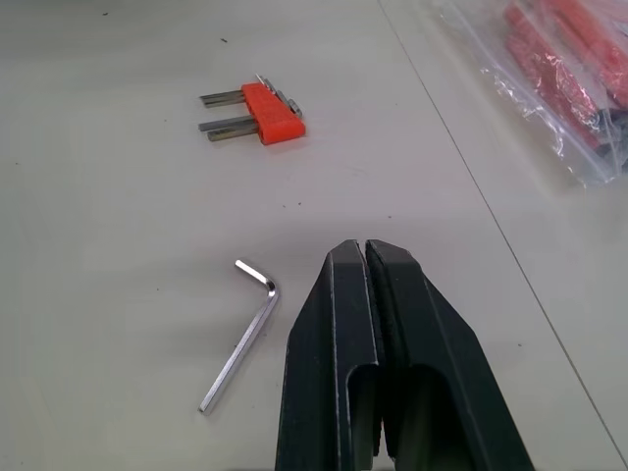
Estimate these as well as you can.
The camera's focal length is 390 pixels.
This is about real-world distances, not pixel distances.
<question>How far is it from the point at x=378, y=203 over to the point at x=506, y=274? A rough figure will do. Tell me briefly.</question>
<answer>Looks like 4 in.</answer>
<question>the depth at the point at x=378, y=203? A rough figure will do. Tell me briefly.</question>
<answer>It's about 10 in away.</answer>
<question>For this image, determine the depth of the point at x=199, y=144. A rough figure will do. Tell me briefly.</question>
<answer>Looks like 9 in.</answer>
